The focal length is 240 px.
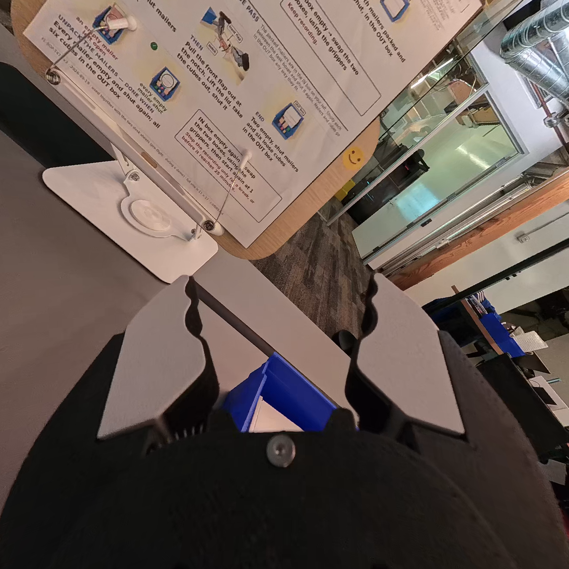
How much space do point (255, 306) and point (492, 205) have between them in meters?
4.748

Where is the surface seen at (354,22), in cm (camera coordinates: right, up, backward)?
(6.9, 25.9, -23.6)

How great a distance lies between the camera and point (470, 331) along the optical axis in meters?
2.107

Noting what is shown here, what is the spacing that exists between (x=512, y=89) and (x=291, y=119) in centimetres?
408.0

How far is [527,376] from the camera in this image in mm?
2165

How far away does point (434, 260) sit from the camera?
2.559 meters

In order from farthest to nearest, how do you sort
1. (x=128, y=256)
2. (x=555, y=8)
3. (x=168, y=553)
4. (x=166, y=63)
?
1. (x=555, y=8)
2. (x=128, y=256)
3. (x=166, y=63)
4. (x=168, y=553)

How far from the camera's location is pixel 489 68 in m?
2.635

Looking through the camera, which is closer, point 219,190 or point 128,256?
point 219,190

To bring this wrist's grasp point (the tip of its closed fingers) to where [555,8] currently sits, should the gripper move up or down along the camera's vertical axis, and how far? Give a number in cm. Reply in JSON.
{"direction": "up", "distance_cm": 201.9}

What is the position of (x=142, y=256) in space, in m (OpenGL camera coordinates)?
(-0.207, 0.041, -0.349)

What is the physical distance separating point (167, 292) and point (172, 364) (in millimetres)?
44

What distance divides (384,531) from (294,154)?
29.7 centimetres

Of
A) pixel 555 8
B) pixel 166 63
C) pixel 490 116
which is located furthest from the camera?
pixel 490 116

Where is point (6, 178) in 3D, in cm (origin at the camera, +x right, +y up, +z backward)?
(-32.8, 12.5, -28.2)

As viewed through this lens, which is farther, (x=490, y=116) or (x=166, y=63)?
(x=490, y=116)

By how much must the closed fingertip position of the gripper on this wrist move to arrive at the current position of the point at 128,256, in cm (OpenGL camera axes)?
(-22.0, 3.3, -19.3)

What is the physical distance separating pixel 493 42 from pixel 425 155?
2.333 meters

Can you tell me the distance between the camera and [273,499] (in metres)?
0.044

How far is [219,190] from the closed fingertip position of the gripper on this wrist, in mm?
179

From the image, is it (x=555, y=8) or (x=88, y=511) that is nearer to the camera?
(x=88, y=511)

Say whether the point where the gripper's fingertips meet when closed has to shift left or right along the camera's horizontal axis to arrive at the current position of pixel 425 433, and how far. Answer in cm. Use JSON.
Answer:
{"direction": "right", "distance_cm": 3.5}

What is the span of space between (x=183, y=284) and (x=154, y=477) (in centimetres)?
8.0

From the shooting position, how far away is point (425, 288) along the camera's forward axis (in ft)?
15.279

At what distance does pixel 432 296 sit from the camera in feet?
15.304

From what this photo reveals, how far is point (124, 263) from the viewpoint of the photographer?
1.079 feet

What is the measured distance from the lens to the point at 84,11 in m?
0.223
